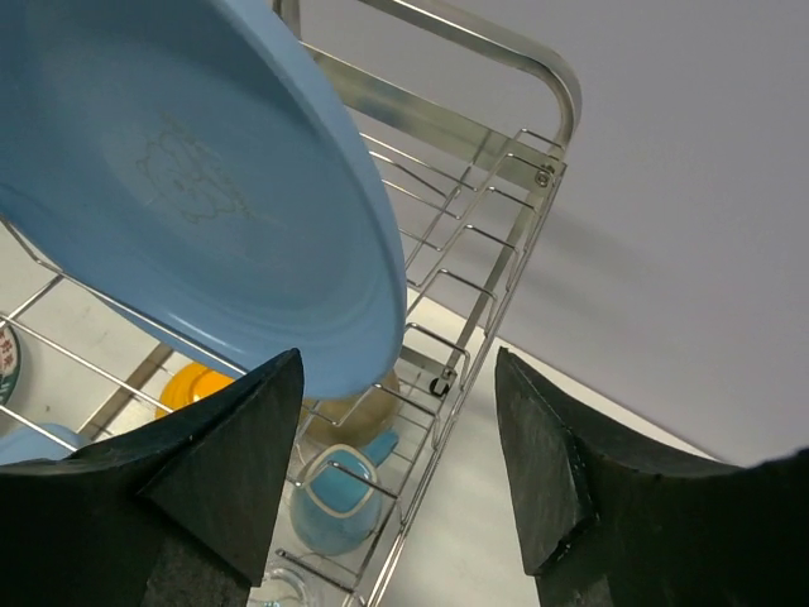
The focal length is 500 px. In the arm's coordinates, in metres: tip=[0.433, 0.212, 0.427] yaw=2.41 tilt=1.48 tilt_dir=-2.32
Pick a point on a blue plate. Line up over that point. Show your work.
Blue plate: pixel (186, 165)
Going straight down, the gripper lands at: (345, 534)
Error right in the image ≈ -0.076 m
Error up in the image ≈ 0.066 m
Image right, in the arm's axes = (cos(yaw), sin(yaw)) = (cos(2.41), sin(2.41)) = (-0.744, 0.668)
Image up, in the arm's axes = (-sin(yaw), cos(yaw)) = (-0.668, -0.744)
Move = error right · image right + error up · image up = -0.076 · (-0.744, 0.668) + 0.066 · (-0.668, -0.744) = (0.012, -0.100) m
Target = tip + move = (0.433, 0.212) + (0.012, -0.100) = (0.445, 0.112) m
Length of the move = √(0.012² + (-0.100)²) = 0.101 m
Lined up before the move (within 0.02 m)? 0.101 ≥ 0.02, so no
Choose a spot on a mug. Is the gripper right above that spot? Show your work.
Mug: pixel (335, 508)
Going straight down, the gripper lands at: (345, 534)
Error right in the image ≈ -0.010 m
Error up in the image ≈ 0.013 m
Image right, in the arm's axes = (cos(yaw), sin(yaw)) = (cos(2.41), sin(2.41)) = (-0.744, 0.668)
Image up, in the arm's axes = (-sin(yaw), cos(yaw)) = (-0.668, -0.744)
Move = error right · image right + error up · image up = -0.010 · (-0.744, 0.668) + 0.013 · (-0.668, -0.744) = (-0.001, -0.016) m
Target = tip + move = (0.433, 0.212) + (-0.001, -0.016) = (0.432, 0.196) m
Length of the move = √((-0.001)² + (-0.016)²) = 0.016 m
Lined up (within 0.02 m)? 0.016 < 0.02, so yes
